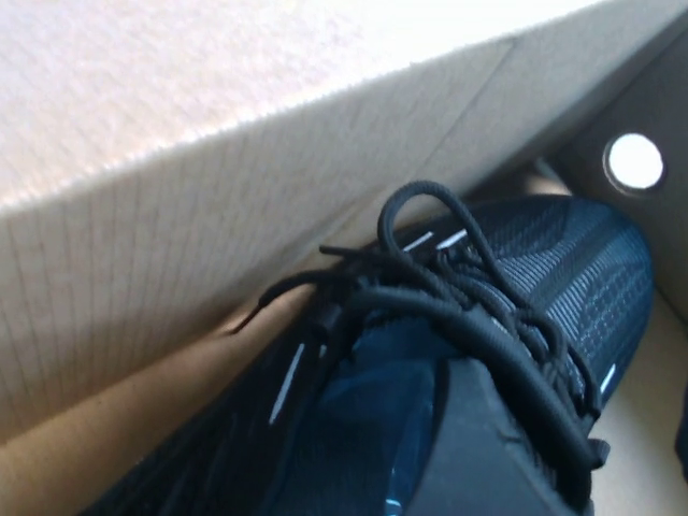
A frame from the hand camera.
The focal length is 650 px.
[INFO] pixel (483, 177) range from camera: 27.7 centimetres
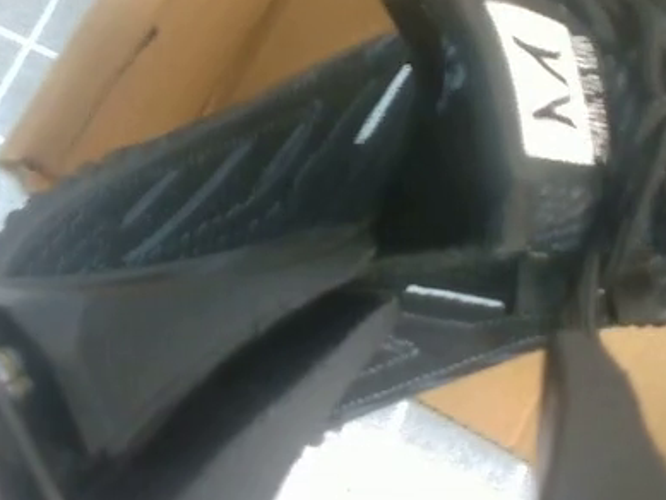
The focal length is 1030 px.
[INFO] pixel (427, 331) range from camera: 19.0 centimetres
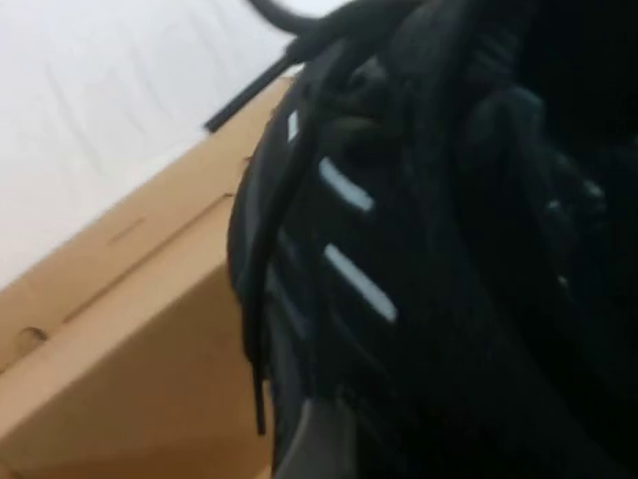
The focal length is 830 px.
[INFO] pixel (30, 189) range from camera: 52.2 centimetres
